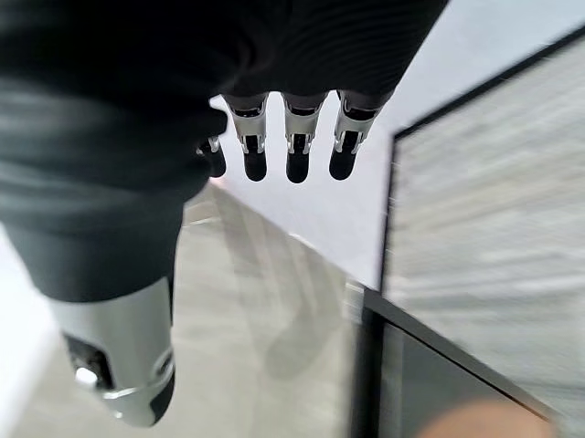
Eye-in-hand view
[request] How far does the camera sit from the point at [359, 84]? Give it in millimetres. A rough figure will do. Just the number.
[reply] 87
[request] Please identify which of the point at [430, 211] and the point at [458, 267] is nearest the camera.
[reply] point at [458, 267]
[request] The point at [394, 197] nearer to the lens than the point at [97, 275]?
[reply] No
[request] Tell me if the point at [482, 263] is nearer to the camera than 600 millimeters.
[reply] No
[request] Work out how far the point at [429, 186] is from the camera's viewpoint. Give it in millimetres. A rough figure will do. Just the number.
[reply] 1080
